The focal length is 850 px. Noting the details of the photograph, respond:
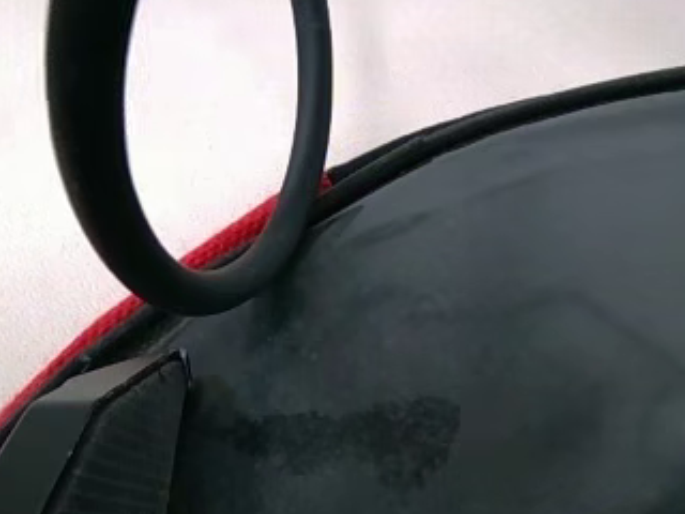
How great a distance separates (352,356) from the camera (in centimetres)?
10.5

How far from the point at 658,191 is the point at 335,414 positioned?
0.052 meters

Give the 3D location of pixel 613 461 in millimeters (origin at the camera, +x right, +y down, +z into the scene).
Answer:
(31, 23, 94)

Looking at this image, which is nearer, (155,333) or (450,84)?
(155,333)

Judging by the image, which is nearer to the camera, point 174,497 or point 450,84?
point 174,497

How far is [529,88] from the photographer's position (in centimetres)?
14.2

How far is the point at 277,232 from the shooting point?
11.1 cm

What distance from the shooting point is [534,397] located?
0.099 metres

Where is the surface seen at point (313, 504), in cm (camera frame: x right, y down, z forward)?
(-0.3, 2.8, 9.5)

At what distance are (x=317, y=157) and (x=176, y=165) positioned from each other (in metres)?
0.030

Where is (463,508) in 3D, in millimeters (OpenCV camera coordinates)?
(14, 28, 93)

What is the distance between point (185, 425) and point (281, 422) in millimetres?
12

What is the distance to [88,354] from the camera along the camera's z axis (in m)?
0.107

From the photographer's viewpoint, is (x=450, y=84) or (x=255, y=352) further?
(x=450, y=84)

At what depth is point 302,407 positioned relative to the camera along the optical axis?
0.102 meters

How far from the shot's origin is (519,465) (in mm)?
95

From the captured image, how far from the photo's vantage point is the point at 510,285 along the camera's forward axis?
106 mm

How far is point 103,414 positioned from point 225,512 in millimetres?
26

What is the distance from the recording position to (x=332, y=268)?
0.366ft
